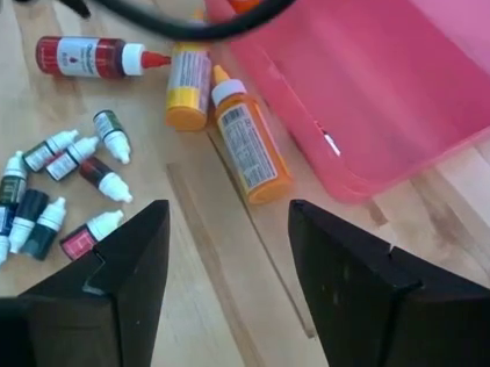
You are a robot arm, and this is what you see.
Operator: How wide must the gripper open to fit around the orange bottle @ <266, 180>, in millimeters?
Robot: Just about 31 millimeters.
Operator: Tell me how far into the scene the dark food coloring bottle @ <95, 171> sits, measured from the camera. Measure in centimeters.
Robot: Its depth is about 29.2 centimeters.
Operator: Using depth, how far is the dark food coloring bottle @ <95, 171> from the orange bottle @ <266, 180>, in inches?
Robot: Just about 5.1 inches.
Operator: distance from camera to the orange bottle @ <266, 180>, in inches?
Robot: Roughly 10.0 inches.
